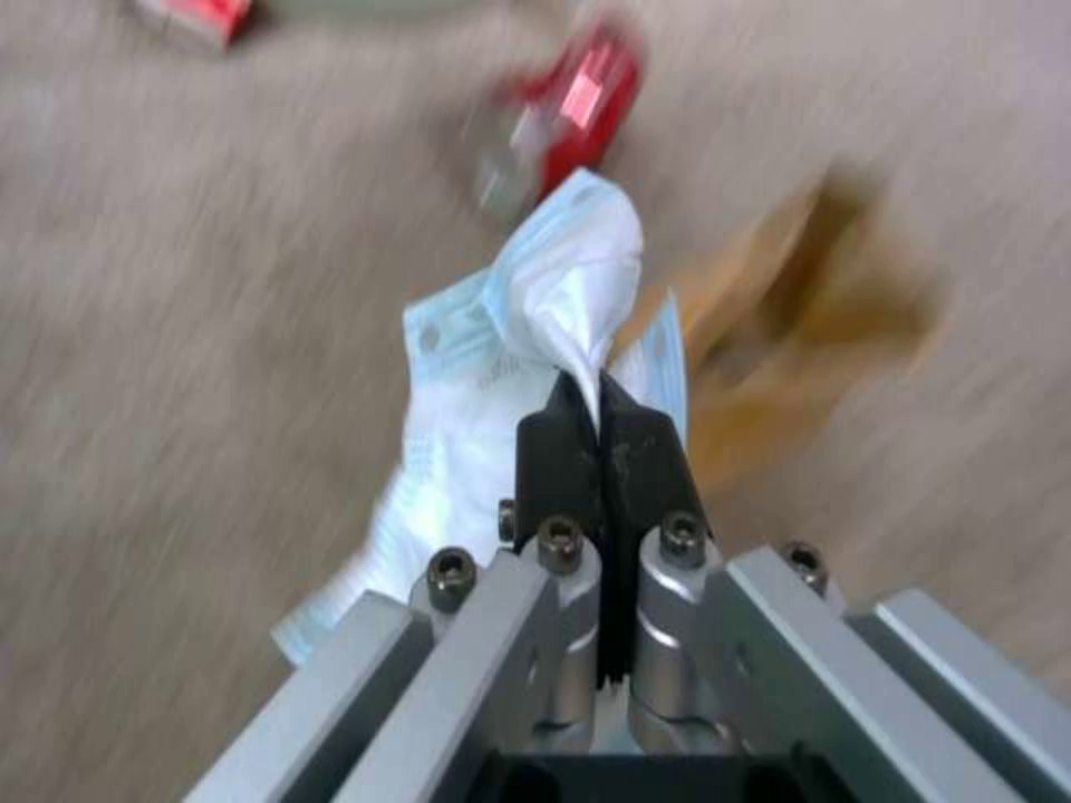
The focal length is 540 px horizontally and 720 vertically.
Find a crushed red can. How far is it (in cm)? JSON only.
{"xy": [541, 126], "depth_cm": 31.2}
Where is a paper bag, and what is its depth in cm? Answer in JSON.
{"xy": [812, 302], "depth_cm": 23.8}
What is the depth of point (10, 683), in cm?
18.3
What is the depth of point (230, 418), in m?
0.248
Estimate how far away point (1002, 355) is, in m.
0.275
